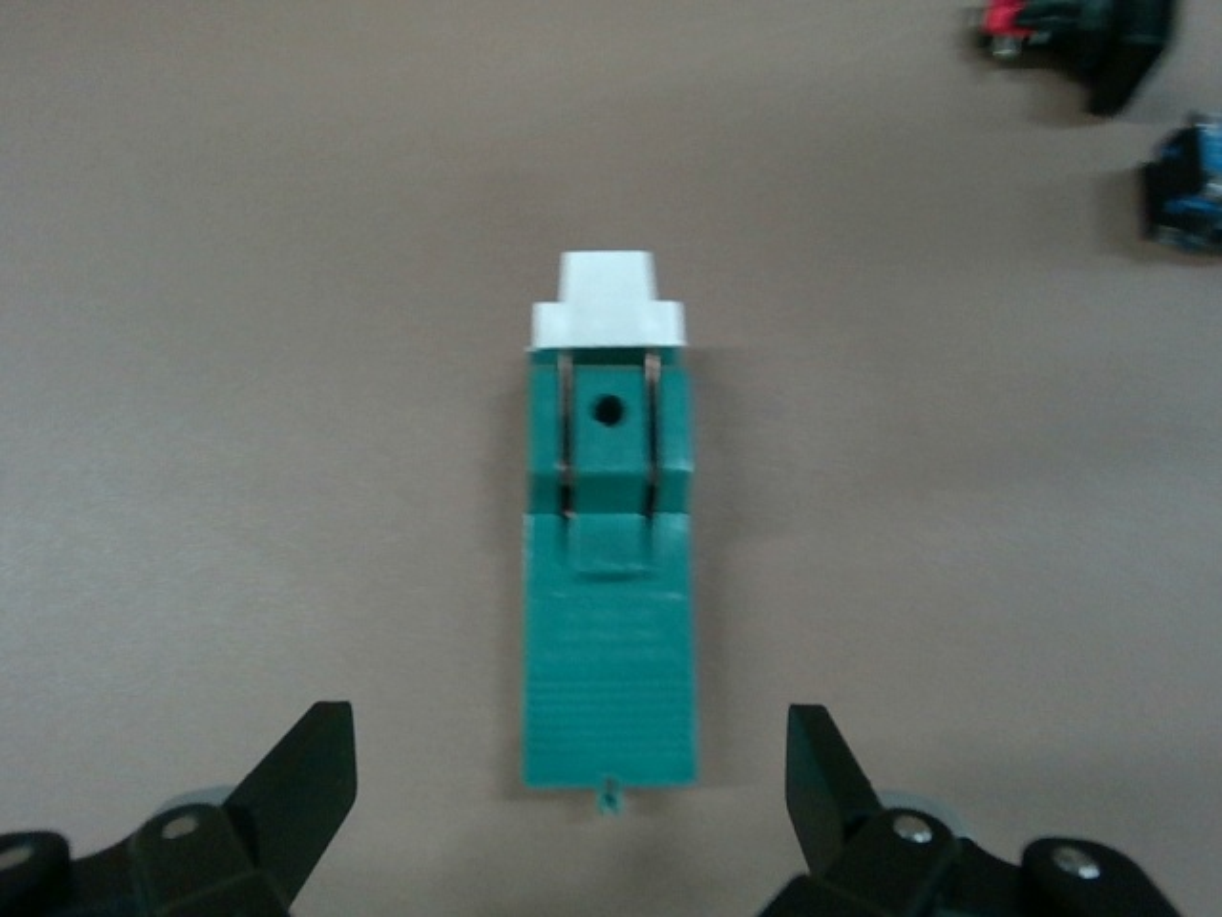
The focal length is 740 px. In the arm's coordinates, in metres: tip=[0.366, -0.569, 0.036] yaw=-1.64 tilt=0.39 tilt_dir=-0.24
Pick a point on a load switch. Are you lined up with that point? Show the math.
Load switch: at (606, 575)
Where the gripper would land: (570, 742)
Offset right in the picture ≈ 0.009 m
Offset up in the picture ≈ 0.041 m
Picture right, in the arm's axes = (cos(yaw), sin(yaw)) = (cos(-1.64), sin(-1.64)) = (-0.069, -0.998)
Picture up, in the arm's axes = (-sin(yaw), cos(yaw)) = (0.998, -0.069)
Move = offset right × picture right + offset up × picture up = 0.009 × (-0.069, -0.998) + 0.041 × (0.998, -0.069) = (0.040, -0.012) m
Target = tip + move = (0.366, -0.569) + (0.040, -0.012) = (0.406, -0.581) m
Distance to move = √(0.040² + (-0.012)²) = 0.042 m
Lined up (within 0.02 m)? 0.042 ≥ 0.02, so no
